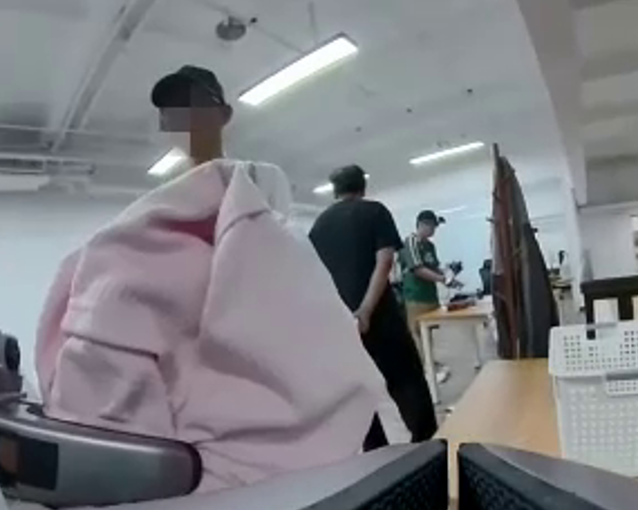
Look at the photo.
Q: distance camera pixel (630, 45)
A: 8.0ft
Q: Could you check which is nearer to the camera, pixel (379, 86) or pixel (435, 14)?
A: pixel (435, 14)
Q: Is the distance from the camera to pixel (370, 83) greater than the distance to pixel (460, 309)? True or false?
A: true
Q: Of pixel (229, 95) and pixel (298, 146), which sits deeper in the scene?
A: pixel (298, 146)
